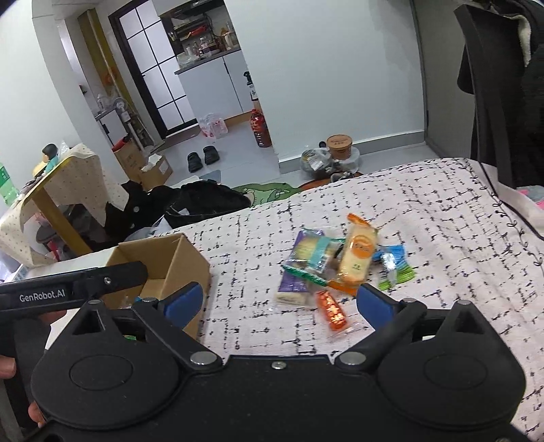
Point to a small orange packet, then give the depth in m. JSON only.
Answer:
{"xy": [333, 311], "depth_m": 0.276}

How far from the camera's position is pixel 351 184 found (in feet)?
1.482

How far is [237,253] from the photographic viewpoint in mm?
432

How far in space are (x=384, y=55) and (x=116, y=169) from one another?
73.92 inches

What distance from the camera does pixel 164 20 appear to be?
1949 mm

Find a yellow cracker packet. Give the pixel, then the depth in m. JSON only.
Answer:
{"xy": [359, 255], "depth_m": 0.305}

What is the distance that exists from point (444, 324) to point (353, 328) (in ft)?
0.744

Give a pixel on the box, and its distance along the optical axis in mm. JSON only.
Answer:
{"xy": [180, 262], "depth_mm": 322}

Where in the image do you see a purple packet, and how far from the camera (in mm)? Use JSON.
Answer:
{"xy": [291, 283], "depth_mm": 319}

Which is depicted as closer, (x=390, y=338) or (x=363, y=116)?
(x=390, y=338)

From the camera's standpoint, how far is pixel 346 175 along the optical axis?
1044 millimetres

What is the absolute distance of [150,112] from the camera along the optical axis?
2.705m

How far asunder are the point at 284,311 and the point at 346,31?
1291mm

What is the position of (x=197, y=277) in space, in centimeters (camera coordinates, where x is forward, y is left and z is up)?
(34.7, 11.7, -7.5)

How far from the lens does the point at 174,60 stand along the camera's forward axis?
7.628ft

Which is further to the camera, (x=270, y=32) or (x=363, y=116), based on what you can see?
(x=363, y=116)

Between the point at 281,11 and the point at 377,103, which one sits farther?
the point at 377,103

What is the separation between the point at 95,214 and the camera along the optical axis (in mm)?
1094

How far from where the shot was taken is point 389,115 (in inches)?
49.61

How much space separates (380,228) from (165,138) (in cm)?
327.2

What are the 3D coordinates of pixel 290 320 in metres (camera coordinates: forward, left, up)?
(0.307, -0.015, -0.122)
